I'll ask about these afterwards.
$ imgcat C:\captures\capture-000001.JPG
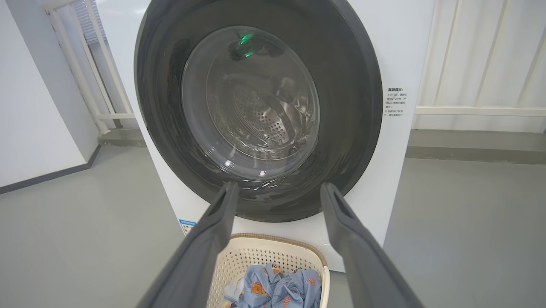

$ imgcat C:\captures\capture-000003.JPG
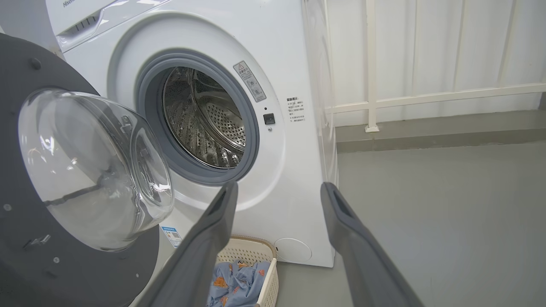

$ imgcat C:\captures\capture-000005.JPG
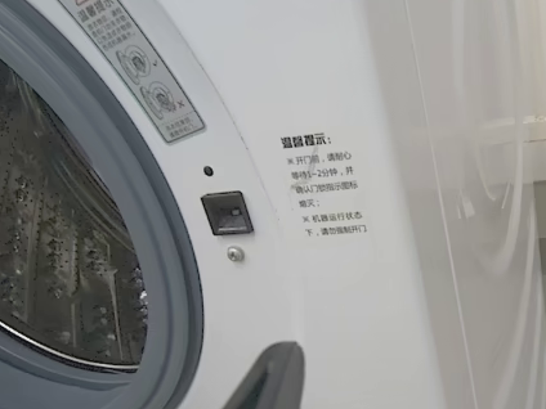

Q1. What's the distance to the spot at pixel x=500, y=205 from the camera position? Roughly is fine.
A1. 0.43 metres

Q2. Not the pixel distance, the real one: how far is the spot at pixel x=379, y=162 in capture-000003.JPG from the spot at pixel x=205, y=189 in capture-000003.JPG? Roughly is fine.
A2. 0.84 metres

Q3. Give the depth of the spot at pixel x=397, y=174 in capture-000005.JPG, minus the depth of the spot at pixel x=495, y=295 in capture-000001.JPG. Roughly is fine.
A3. -0.22 metres

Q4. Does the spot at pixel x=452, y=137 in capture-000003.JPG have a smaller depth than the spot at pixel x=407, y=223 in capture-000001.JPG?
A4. no

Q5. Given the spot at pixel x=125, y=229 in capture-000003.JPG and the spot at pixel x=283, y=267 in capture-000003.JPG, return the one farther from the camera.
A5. the spot at pixel x=283, y=267 in capture-000003.JPG

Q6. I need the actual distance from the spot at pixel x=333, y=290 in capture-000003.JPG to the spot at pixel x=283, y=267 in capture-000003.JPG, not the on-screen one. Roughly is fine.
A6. 0.15 metres

